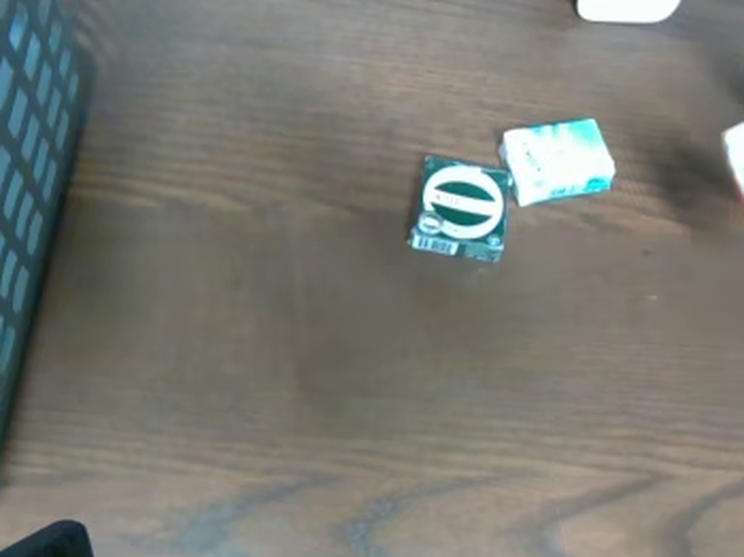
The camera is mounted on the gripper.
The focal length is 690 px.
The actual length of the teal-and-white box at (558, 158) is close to 7.5 centimeters.
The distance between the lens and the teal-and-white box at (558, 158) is 49.3 centimeters.
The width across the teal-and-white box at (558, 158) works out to 5.3 centimeters.
